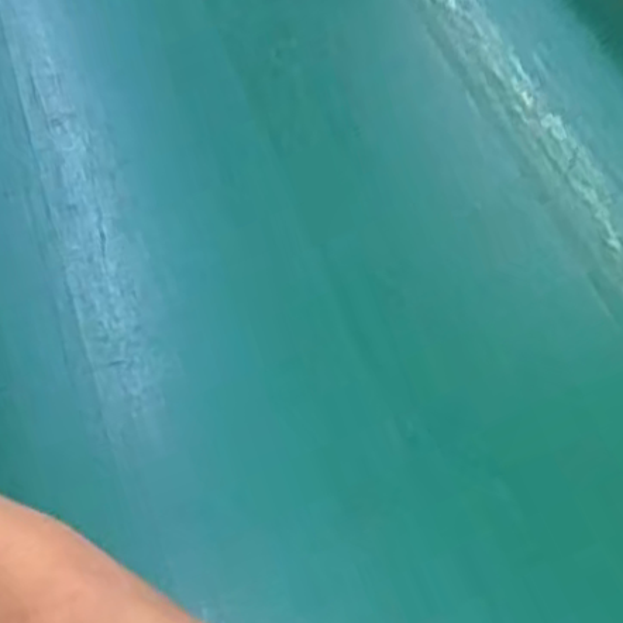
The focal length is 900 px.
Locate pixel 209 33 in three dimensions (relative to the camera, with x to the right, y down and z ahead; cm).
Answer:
(-5.1, -13.9, 44.8)

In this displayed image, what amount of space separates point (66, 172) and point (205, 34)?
0.12m

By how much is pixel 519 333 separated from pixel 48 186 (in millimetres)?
203

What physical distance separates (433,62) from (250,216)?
0.13 m

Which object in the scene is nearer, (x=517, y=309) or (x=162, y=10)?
(x=517, y=309)

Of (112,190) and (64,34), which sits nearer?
(112,190)

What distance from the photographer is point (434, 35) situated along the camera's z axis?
45.1 cm

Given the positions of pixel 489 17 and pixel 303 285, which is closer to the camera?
pixel 303 285

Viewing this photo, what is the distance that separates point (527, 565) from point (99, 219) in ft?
0.75

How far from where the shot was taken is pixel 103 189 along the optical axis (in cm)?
37.3

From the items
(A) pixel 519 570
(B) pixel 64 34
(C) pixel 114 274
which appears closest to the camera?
(C) pixel 114 274

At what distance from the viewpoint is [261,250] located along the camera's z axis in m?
0.37

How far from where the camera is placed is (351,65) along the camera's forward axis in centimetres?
44.4

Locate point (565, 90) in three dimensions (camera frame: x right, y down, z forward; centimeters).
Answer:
(12.1, -10.6, 44.4)

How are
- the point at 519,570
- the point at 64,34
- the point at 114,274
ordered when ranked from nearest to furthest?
the point at 114,274, the point at 519,570, the point at 64,34

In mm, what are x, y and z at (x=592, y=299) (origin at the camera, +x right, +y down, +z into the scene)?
(112, -5, 373)

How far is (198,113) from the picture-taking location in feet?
1.35

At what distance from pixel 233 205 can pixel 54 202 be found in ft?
0.25

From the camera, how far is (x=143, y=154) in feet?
1.28

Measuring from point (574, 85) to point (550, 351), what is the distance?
15.1cm

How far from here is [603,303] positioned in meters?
0.37

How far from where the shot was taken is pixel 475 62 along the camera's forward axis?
0.45 metres

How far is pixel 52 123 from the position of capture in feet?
1.29
